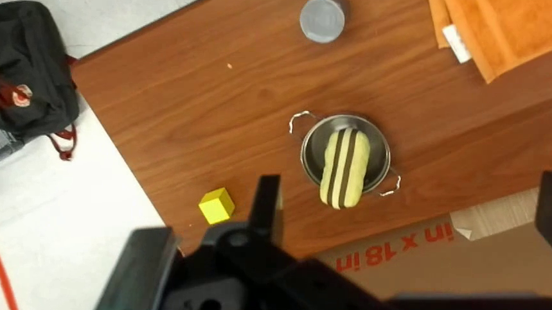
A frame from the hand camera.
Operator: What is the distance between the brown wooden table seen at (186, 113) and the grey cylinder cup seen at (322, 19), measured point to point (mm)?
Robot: 222 mm
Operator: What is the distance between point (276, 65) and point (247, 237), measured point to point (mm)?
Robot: 426 mm
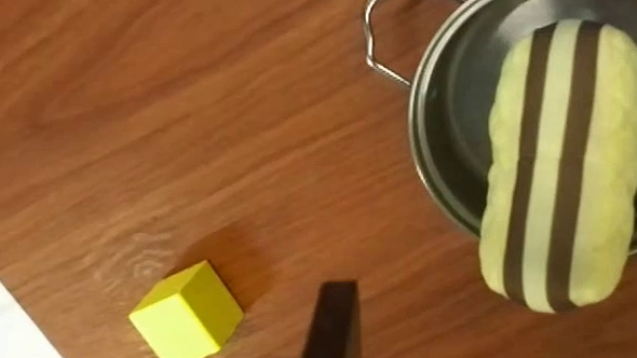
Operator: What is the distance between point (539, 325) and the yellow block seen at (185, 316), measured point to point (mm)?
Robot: 145 mm
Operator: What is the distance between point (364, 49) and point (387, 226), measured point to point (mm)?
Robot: 73 mm
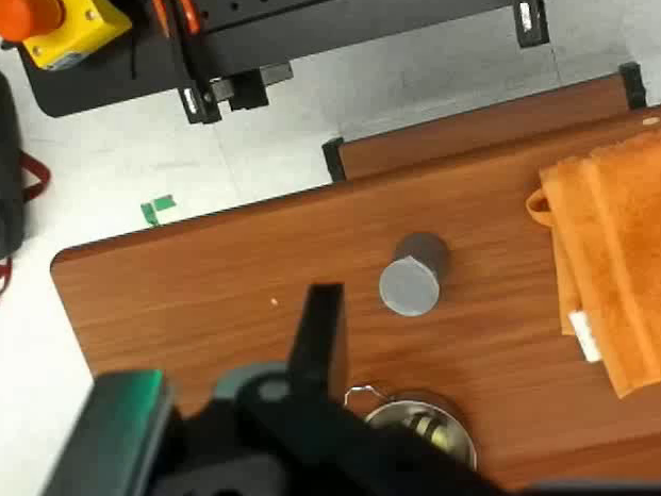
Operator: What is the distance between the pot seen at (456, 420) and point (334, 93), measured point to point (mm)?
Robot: 824 mm
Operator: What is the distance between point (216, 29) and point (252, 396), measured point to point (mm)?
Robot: 541 mm
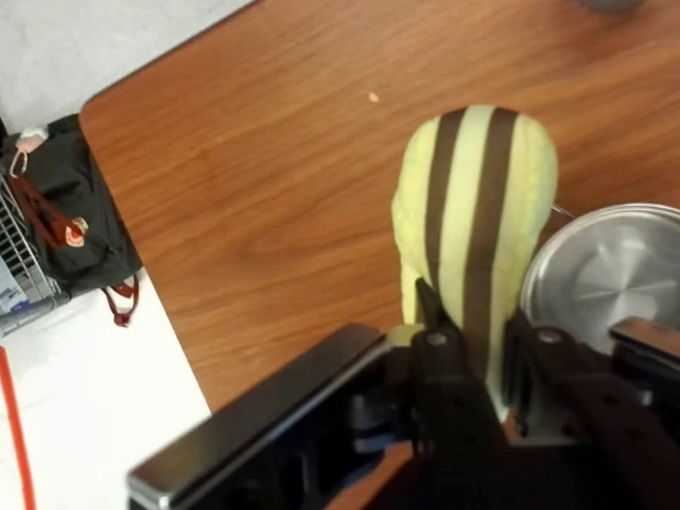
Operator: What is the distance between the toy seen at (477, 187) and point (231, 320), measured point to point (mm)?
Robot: 251 mm
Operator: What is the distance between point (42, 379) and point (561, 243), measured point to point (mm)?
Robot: 1531 mm
